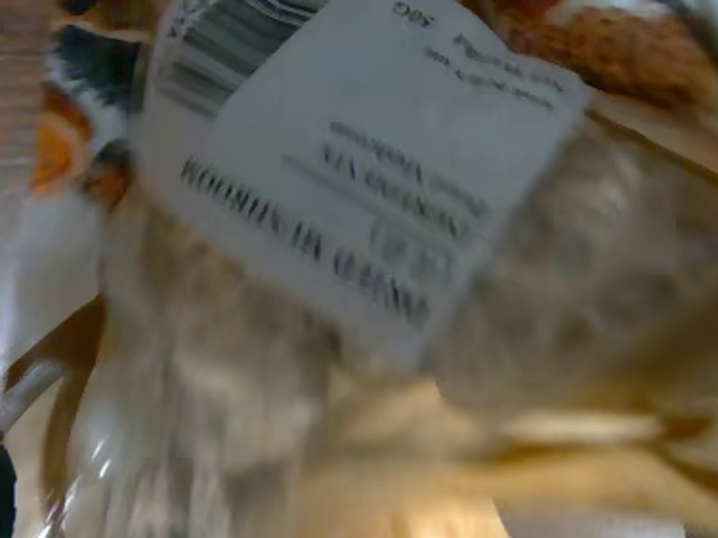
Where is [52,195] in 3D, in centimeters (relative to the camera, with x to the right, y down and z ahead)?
(-4.6, -1.1, 9.4)

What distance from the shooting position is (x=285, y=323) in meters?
0.067

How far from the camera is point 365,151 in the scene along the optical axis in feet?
0.210

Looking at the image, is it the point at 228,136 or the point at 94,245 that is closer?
the point at 228,136

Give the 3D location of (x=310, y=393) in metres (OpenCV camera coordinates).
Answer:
(-0.005, 0.014, 0.069)

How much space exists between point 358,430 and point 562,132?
3.9 cm

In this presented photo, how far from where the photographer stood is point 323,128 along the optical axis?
65 millimetres

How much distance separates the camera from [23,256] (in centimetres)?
9.8

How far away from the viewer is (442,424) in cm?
6.7

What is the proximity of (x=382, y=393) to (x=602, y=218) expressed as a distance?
0.095 feet

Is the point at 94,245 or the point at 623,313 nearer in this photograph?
the point at 623,313

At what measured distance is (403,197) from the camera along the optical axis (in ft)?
0.206

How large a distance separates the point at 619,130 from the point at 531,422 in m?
0.032

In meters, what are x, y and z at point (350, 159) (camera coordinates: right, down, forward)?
(-0.001, -0.011, 0.064)

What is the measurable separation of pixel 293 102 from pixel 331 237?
0.053ft

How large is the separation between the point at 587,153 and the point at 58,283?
80 millimetres

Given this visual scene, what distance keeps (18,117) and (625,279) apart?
0.304 feet

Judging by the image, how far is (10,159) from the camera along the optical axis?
102 millimetres

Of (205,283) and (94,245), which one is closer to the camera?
(205,283)

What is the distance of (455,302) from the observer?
0.063 metres

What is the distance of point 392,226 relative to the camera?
62mm
